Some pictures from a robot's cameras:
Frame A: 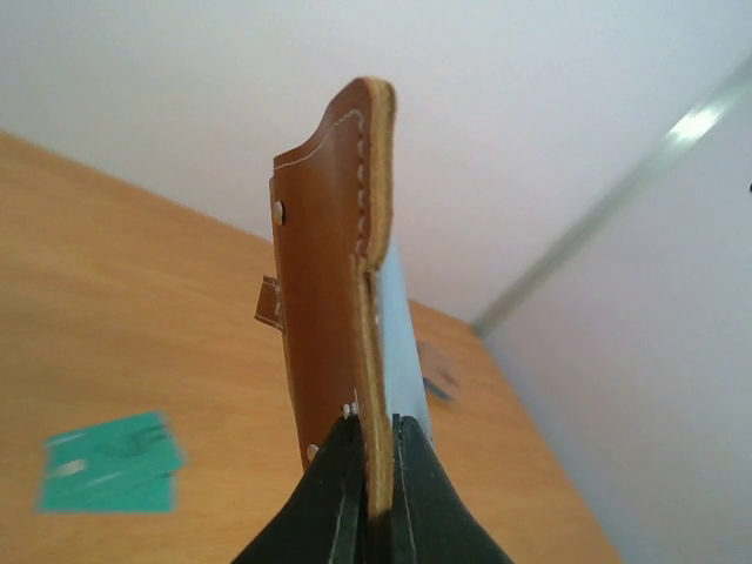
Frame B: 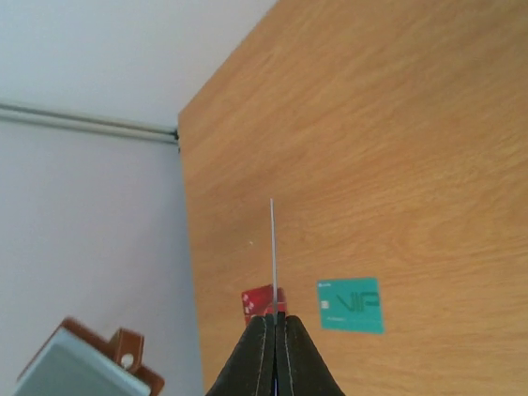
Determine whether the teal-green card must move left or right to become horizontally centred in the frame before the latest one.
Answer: right
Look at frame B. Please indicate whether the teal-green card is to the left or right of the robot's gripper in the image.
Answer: right
